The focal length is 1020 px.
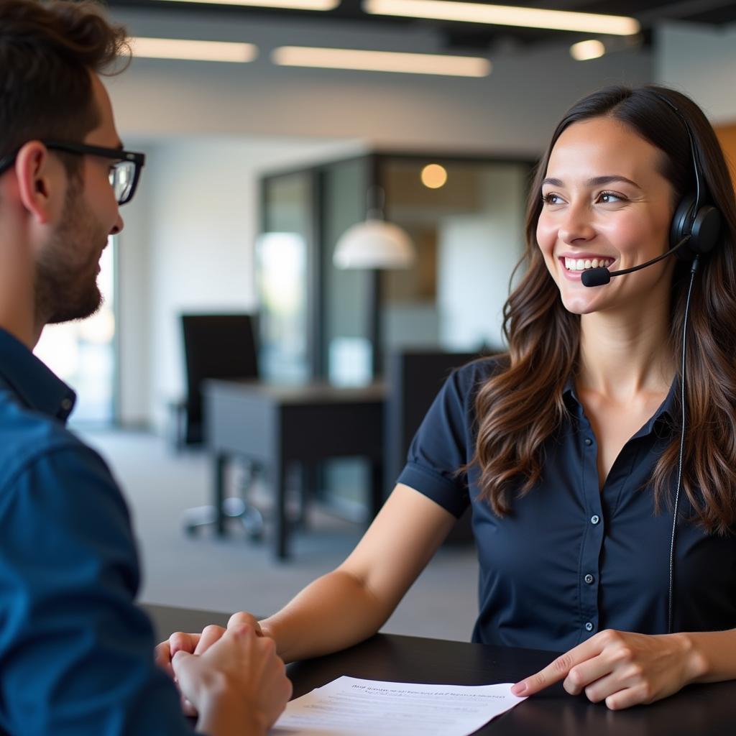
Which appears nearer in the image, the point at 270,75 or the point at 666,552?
the point at 666,552

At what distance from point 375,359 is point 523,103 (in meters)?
2.23

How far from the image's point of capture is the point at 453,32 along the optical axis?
613cm

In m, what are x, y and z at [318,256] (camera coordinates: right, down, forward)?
(-0.38, -0.86, 7.85)

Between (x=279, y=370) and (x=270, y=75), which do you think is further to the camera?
(x=279, y=370)

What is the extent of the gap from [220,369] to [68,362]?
5520 mm

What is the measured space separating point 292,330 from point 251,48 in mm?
2601

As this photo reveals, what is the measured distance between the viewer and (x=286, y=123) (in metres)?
7.15

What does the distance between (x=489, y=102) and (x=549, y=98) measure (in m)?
0.48

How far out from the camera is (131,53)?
1166 mm

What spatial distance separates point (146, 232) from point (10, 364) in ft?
36.5

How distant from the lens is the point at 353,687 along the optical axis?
1.23 m

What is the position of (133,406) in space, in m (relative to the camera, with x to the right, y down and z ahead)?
(-2.69, 0.44, 11.71)

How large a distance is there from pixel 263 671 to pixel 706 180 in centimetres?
107

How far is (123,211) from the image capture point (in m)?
11.3

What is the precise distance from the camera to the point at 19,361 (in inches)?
35.4

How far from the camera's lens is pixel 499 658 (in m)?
1.31

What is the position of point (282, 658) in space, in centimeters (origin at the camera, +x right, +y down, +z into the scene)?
(-11, 38, 132)

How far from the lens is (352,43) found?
702 centimetres

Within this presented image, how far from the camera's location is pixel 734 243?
1.68 metres

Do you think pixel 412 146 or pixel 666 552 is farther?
pixel 412 146

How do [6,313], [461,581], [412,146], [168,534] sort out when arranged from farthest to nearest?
1. [412,146]
2. [168,534]
3. [461,581]
4. [6,313]

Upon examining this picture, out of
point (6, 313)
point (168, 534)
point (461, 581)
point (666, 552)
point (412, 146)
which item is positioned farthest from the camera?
point (412, 146)
